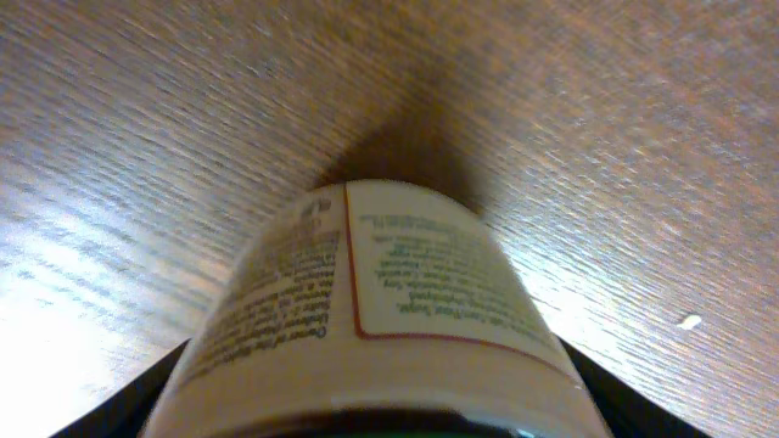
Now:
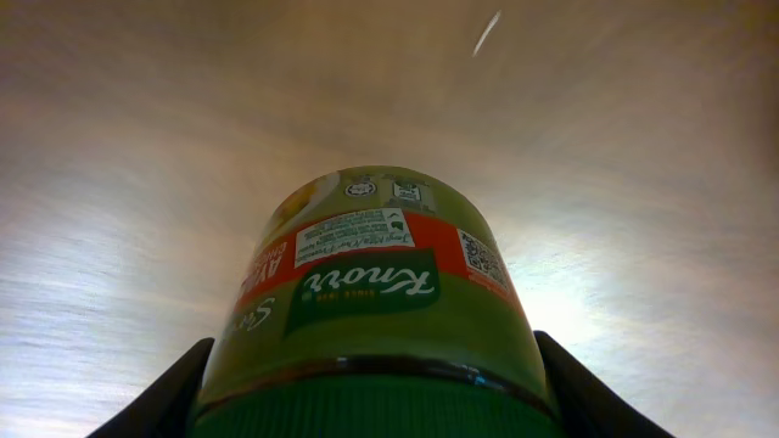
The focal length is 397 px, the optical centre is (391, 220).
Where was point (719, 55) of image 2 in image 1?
out of view
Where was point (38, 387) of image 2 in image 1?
out of view
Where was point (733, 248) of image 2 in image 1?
out of view
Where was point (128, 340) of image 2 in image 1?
out of view
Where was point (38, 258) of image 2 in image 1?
out of view
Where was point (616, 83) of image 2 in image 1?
out of view
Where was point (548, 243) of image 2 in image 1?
out of view
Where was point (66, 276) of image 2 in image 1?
out of view
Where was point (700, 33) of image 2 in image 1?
out of view
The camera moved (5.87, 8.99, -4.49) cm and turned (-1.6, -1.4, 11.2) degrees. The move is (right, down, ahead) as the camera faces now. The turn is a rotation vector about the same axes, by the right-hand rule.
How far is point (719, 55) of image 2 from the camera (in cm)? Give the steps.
Match in image 1: out of view, so can't triangulate
Depth by eye ≈ 18.0 cm
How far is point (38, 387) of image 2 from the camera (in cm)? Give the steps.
Match in image 1: out of view, so can't triangulate
Depth by eye ≈ 23.2 cm
